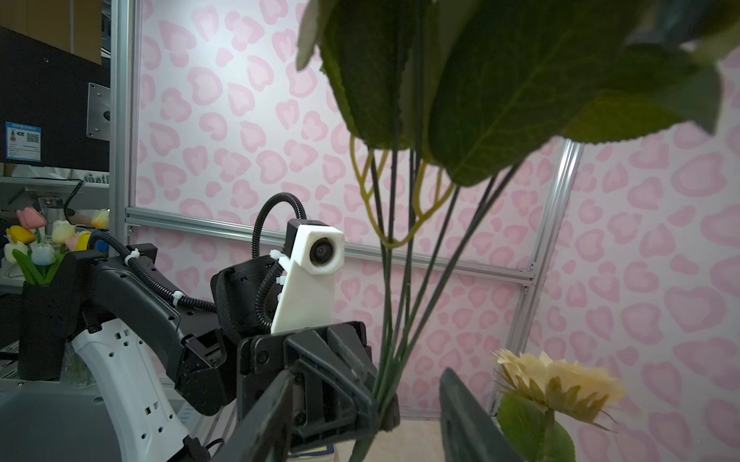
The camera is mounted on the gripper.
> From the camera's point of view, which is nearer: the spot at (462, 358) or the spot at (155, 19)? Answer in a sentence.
In the comparison between the spot at (462, 358) and the spot at (155, 19), the closer to the camera is the spot at (155, 19).
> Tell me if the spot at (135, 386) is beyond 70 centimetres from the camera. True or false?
False.
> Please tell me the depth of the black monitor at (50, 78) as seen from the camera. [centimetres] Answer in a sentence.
Seen from the camera, the black monitor at (50, 78) lies at a depth of 51.5 centimetres.
